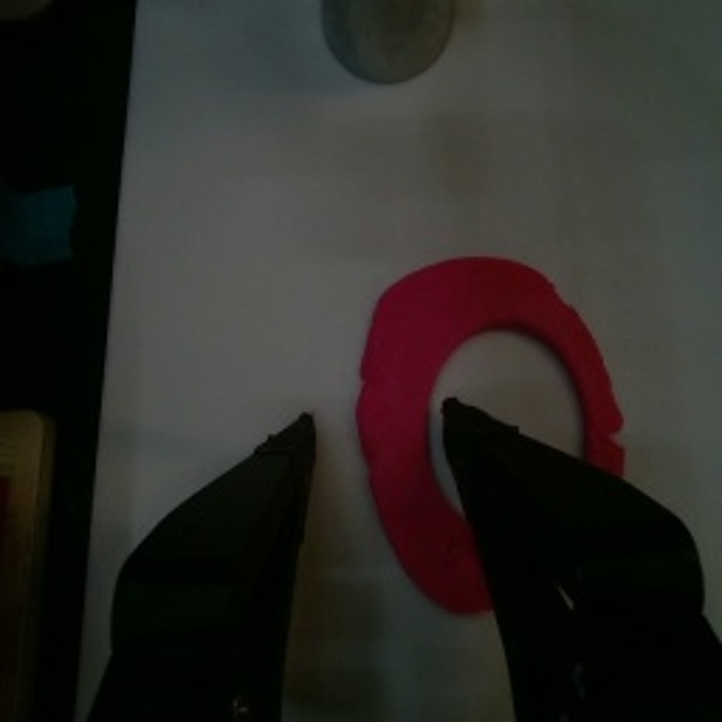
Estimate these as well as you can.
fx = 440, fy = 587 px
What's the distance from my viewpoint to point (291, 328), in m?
0.153 m
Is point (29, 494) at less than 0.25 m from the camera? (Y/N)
Y
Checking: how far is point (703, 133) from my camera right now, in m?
0.166 m
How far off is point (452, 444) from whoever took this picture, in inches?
5.4 in
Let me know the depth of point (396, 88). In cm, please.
16.8 cm
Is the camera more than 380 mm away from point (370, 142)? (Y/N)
N
